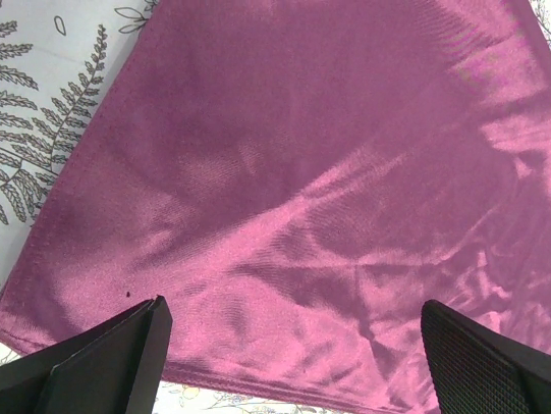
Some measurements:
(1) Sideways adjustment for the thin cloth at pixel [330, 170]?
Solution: That's 1.7 cm to the right.
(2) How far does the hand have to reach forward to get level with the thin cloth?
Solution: 7.5 cm in the pointing direction.
